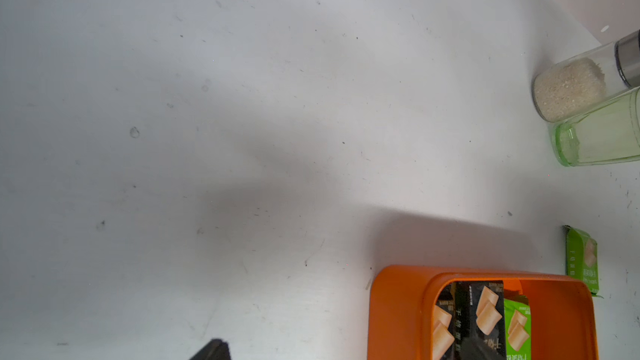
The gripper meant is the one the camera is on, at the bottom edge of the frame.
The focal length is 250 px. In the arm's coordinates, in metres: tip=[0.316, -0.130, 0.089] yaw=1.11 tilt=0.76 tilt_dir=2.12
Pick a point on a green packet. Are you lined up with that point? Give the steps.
Green packet: pixel (580, 242)
Spot straight below the gripper: (293, 307)
Error right in the picture ≈ 0.345 m
Error up in the picture ≈ 0.040 m
Picture right, in the arm's axes = (cos(yaw), sin(yaw)) = (cos(1.11), sin(1.11)) = (0.445, 0.896)
Picture up, in the arm's axes = (-sin(yaw), cos(yaw)) = (-0.896, 0.445)
Move = error right × picture right + error up × picture up = 0.345 × (0.445, 0.896) + 0.040 × (-0.896, 0.445) = (0.118, 0.327) m
New position = tip + move = (0.316, -0.130) + (0.118, 0.327) = (0.434, 0.197) m
Length of the move = √(0.118² + 0.327²) = 0.348 m
Lined up (within 0.02 m)? 0.348 ≥ 0.02, so no
